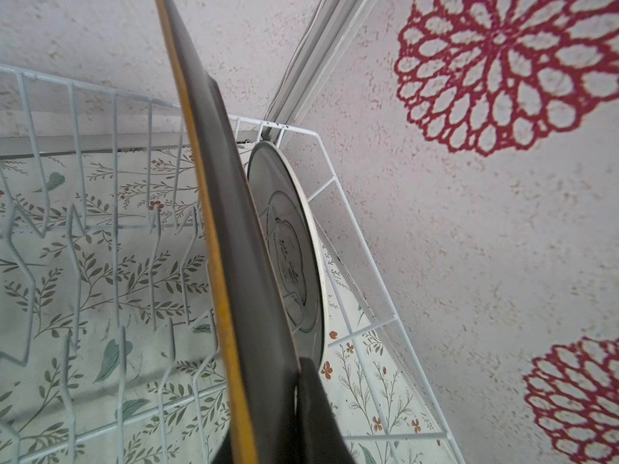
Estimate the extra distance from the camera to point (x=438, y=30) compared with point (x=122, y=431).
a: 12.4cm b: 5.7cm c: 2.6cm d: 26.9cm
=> a
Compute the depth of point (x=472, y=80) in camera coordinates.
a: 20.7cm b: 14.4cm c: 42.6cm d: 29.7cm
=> d
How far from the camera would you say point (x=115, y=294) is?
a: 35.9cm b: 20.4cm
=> b
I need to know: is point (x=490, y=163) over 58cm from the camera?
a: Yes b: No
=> b
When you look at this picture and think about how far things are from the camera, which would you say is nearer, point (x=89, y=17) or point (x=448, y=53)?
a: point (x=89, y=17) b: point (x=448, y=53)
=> a
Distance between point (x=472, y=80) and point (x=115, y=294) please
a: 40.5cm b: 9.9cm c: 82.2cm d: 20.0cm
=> a
